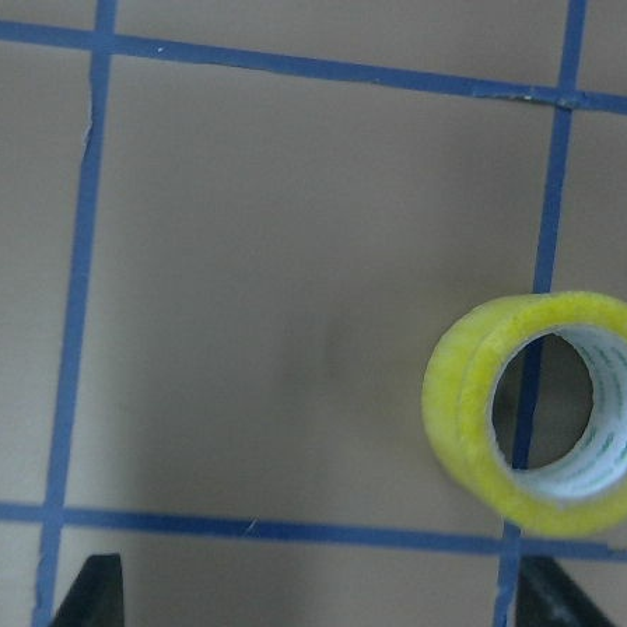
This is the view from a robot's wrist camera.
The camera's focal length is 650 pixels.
Input: is the tape located at (x=578, y=496) more right than the gripper fingers
Output: yes
Input: Find the depth of the tape located at (x=578, y=496). Measure in mm. Use a full sentence.
Output: The camera sees the tape located at (x=578, y=496) at a depth of 309 millimetres.
